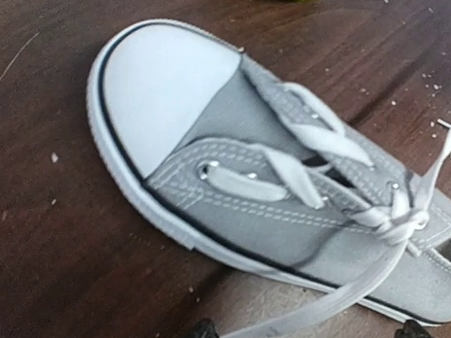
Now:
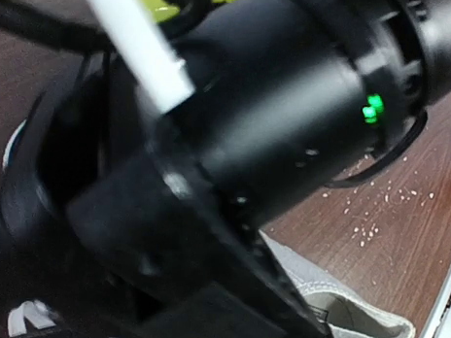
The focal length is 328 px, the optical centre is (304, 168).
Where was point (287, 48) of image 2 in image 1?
moved
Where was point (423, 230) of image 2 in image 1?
out of view
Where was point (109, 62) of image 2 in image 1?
moved
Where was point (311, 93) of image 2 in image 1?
out of view
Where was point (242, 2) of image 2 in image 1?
moved
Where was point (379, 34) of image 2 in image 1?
out of view
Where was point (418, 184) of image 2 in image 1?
out of view
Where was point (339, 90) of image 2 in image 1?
out of view
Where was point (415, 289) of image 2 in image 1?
out of view
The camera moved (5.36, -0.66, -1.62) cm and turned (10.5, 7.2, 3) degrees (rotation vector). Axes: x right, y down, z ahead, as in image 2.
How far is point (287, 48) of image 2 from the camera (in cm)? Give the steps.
Match in image 1: it moved, so can't triangulate
Depth ≈ 6.3 cm
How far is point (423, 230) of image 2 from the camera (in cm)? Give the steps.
Match in image 1: out of view, so can't triangulate
Depth ≈ 32.5 cm
